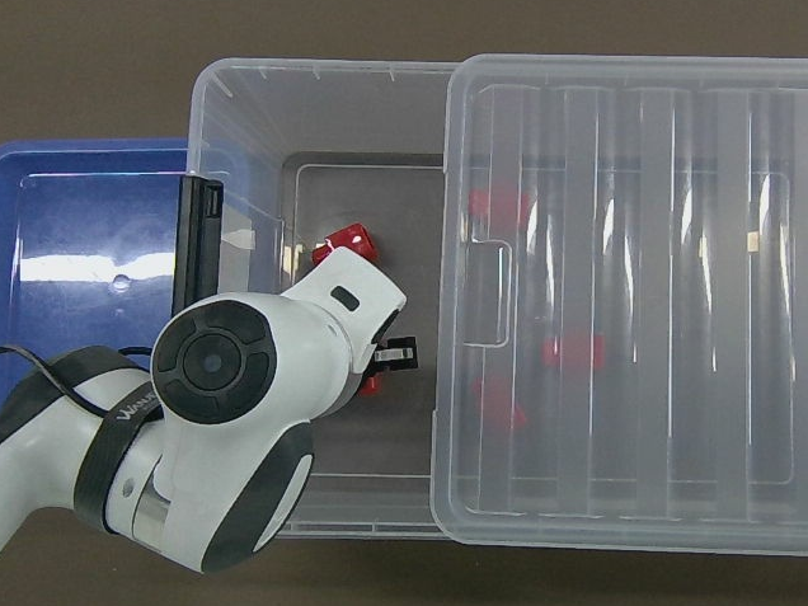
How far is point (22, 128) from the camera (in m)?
0.881
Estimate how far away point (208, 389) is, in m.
0.481
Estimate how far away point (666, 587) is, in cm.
83.3
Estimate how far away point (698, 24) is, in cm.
89.0
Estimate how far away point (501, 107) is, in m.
0.702
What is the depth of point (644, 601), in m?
0.829
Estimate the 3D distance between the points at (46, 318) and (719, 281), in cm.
64.3
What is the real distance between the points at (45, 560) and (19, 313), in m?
0.240
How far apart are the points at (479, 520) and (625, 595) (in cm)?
23.7
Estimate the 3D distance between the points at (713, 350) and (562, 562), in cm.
28.6
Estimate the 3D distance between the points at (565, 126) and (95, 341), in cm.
50.5
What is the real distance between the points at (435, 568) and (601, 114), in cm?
45.0
